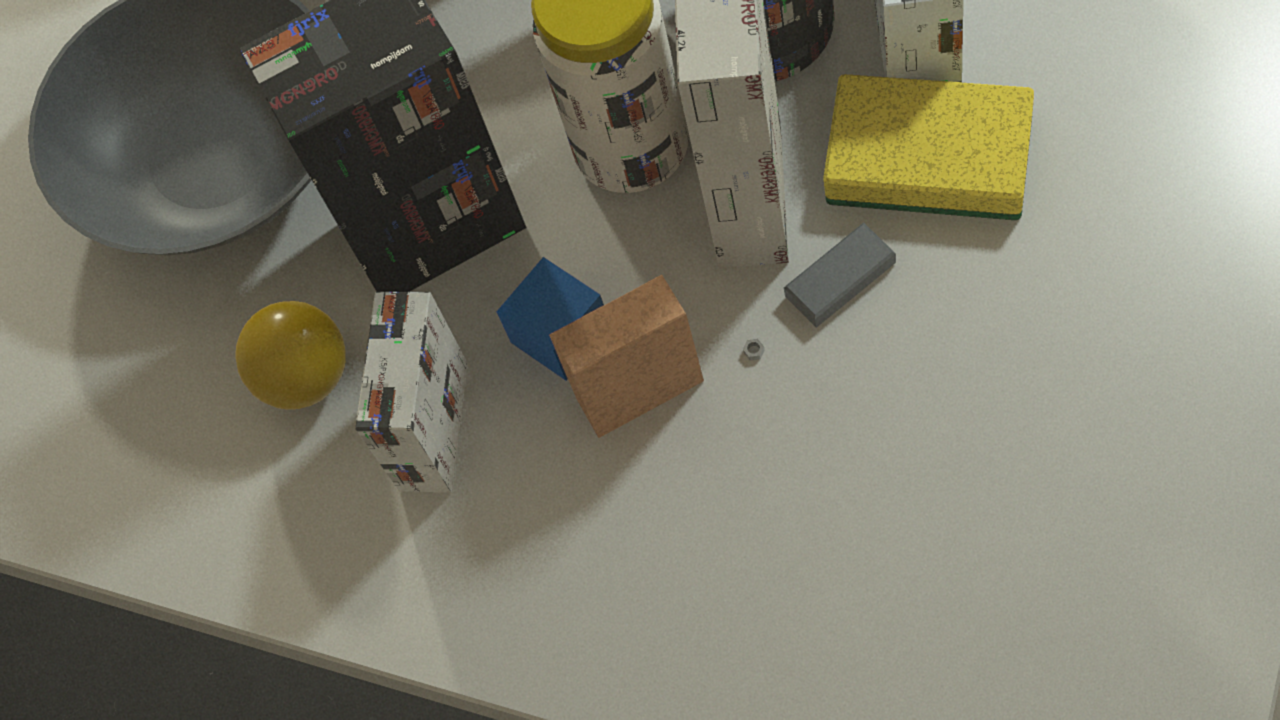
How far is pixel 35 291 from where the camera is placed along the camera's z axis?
1109 millimetres

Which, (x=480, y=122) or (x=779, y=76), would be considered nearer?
(x=480, y=122)

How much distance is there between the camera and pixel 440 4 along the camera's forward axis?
1152 mm

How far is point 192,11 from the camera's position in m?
1.134

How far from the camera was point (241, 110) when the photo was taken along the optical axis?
1.135 m

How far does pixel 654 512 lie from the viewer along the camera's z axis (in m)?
1.005

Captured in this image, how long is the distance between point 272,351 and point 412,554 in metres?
0.125

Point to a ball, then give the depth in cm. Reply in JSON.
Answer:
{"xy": [290, 355], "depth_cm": 101.0}

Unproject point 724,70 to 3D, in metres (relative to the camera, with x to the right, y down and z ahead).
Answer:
(0.038, -0.130, 0.889)

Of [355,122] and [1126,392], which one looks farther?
[1126,392]

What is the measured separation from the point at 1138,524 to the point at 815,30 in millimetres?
315

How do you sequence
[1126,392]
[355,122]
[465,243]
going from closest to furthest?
[355,122], [1126,392], [465,243]

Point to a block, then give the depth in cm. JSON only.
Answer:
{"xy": [545, 311], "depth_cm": 101.6}

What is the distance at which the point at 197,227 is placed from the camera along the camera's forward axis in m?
1.104

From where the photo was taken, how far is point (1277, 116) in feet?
3.439

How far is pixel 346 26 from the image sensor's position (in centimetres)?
93.8

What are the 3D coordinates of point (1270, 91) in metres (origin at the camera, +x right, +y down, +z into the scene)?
(0.335, -0.143, 1.055)

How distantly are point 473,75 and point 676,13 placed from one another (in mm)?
249

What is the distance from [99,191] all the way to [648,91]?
1.077 feet
